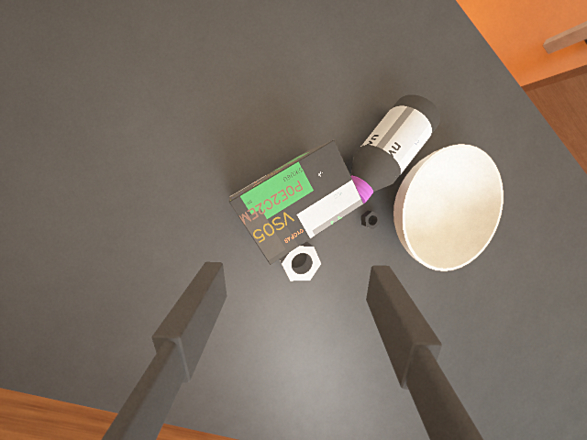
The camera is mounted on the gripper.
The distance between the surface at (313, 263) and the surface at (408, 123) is 17.0 cm.
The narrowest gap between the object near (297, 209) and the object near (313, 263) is 1.4 cm.
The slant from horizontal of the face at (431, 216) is 0 degrees.
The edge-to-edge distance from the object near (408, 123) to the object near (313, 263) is 7.0 cm.
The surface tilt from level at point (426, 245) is 40 degrees.
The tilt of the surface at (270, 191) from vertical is 90 degrees.
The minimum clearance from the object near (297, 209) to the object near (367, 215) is 4.3 cm.
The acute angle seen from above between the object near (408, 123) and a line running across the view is 50 degrees.
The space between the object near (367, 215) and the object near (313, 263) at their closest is 7.0 cm.
